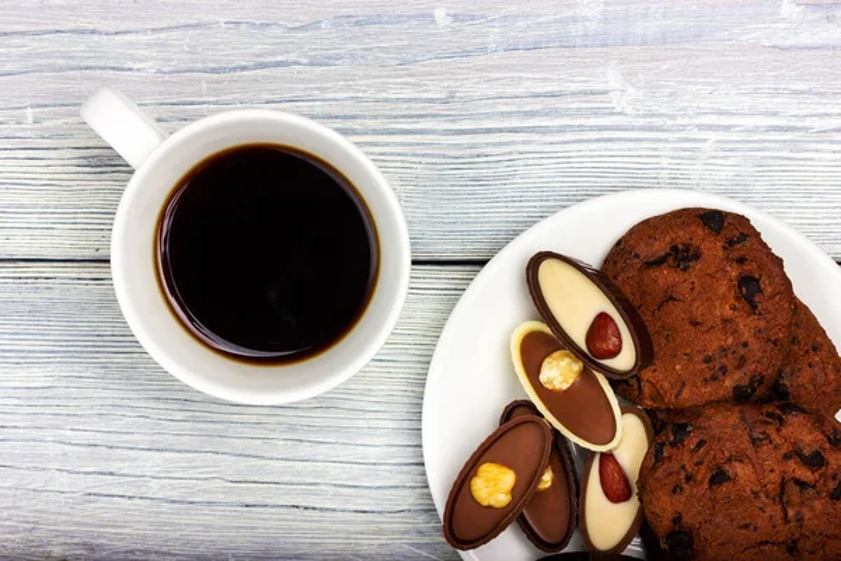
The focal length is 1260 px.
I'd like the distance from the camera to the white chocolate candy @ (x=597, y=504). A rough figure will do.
Around 16 in.
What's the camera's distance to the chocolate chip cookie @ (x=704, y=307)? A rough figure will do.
Around 15 in.
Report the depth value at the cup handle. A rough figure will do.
Around 14 in.
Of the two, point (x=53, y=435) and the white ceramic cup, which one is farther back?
Point (x=53, y=435).
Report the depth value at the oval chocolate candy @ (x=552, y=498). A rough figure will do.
Around 16 in.
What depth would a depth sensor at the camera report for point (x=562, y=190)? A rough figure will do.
Around 17 in.
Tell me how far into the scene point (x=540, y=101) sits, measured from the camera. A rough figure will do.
Around 17 in.
